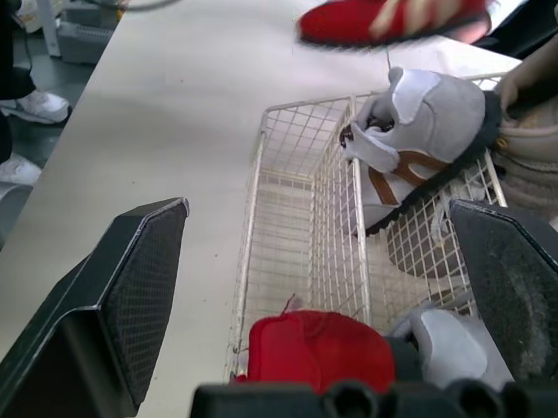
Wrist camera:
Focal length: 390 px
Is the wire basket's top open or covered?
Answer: Open
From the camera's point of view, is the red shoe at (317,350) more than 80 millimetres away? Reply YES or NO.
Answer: YES.
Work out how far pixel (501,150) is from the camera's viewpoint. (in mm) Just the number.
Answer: 224
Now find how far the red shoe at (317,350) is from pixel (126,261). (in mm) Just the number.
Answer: 103
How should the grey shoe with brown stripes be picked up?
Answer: Grip it firmly by its sides and lift it clear of the wire edges.
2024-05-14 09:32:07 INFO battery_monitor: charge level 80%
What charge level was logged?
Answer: 80%
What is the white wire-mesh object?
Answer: A divided basket
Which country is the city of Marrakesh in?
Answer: Marrakesh is in Morocco.
